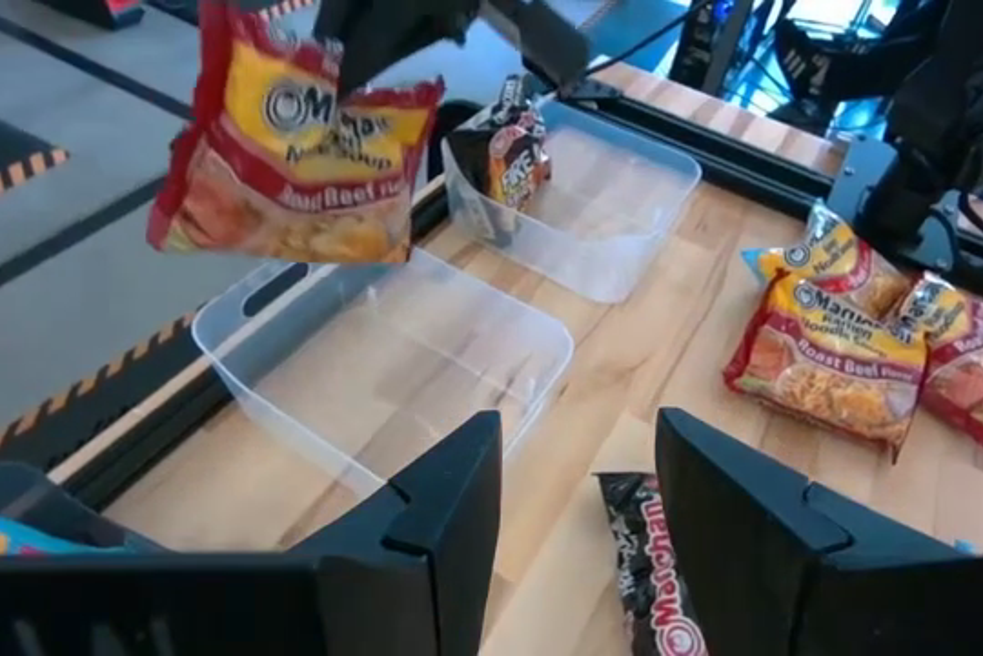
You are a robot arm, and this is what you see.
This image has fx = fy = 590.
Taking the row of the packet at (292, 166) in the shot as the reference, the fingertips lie below it.
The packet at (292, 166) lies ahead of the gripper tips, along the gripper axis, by 18.8 centimeters.
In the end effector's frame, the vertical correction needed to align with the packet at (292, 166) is 3.5 centimeters up.
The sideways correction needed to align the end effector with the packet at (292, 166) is 11.8 centimeters left.
